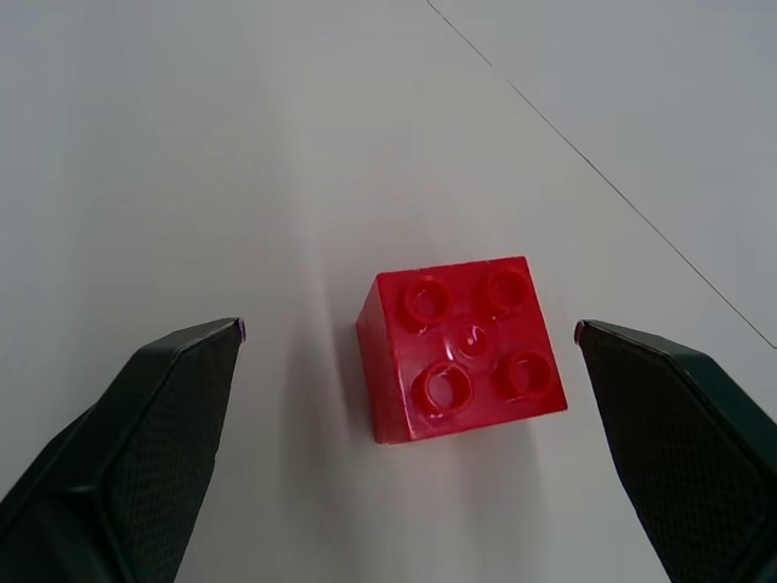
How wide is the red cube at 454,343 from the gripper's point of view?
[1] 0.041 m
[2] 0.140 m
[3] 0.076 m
1
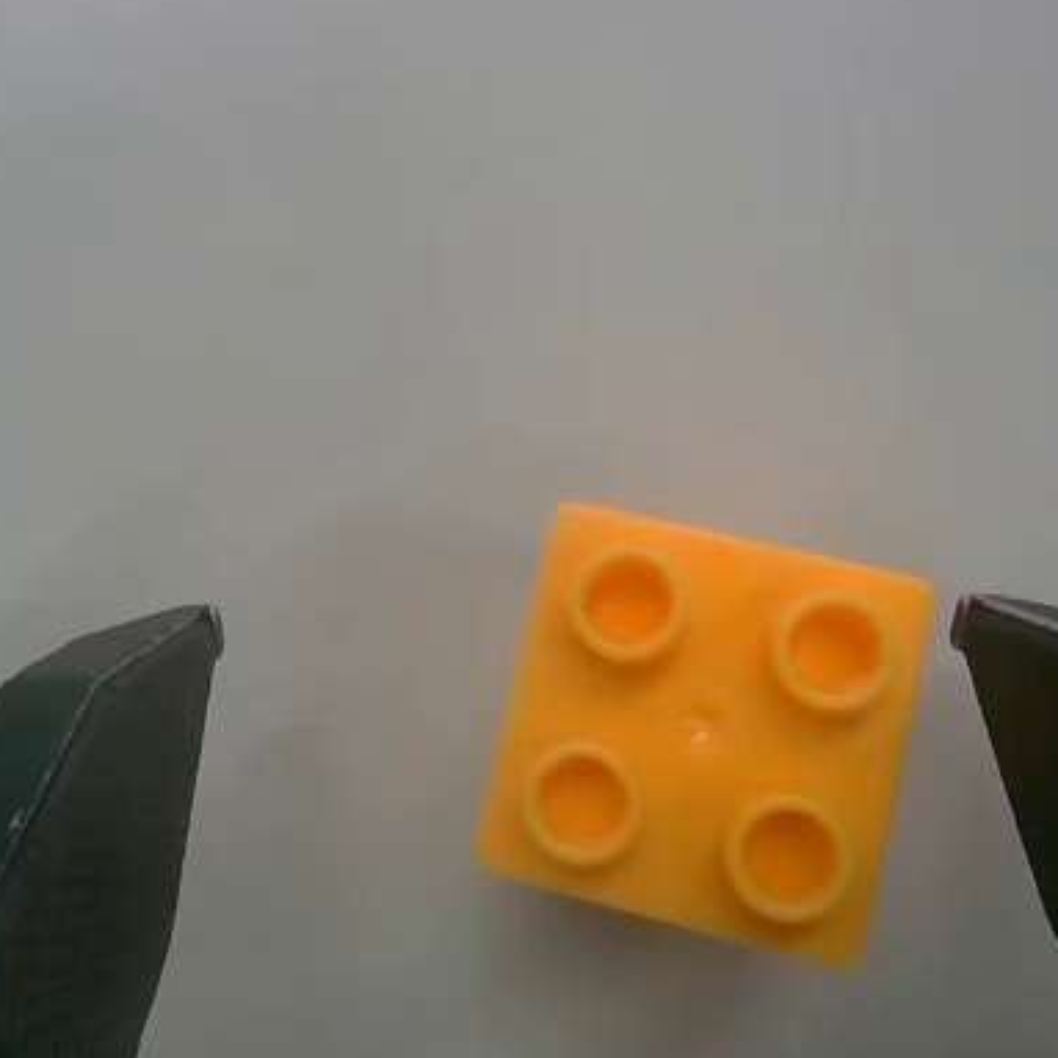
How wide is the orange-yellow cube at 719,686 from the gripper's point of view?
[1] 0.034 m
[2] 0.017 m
1
